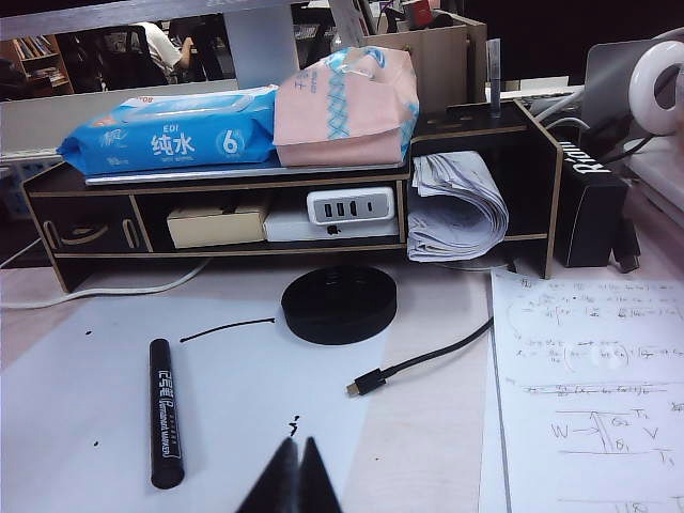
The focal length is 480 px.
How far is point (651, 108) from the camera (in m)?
0.48
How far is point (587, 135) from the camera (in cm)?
63.8
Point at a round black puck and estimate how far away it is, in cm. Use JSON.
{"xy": [339, 304], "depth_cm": 41.8}
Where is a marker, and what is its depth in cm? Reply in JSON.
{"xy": [164, 412], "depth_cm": 31.7}
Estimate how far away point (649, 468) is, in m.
0.26
